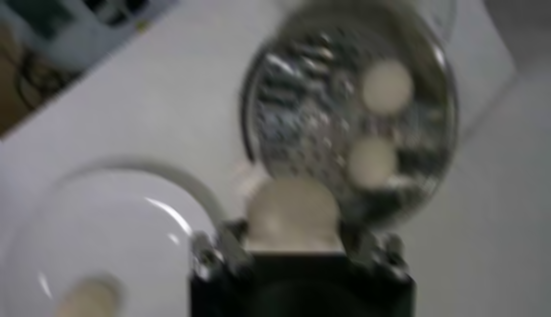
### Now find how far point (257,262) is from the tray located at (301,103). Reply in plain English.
Somewhere around 276 mm.

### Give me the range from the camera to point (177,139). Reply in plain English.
About 489 mm from the camera.

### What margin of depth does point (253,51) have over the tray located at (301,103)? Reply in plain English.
127 mm behind.

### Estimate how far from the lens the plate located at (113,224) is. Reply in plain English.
Looks like 460 mm.

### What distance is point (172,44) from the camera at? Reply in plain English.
483 mm from the camera.

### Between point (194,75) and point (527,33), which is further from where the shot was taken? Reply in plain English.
Farther: point (527,33)

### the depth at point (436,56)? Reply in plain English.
391 mm from the camera.

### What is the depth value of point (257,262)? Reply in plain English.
Maybe 158 mm.

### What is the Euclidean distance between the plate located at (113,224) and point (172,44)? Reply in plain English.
approx 313 mm

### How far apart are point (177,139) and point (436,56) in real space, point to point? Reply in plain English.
Around 418 mm, point to point.

